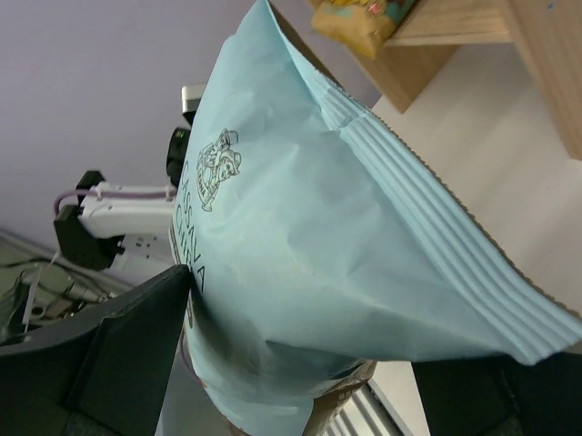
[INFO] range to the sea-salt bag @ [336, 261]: 0.080 m
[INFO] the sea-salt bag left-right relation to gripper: right
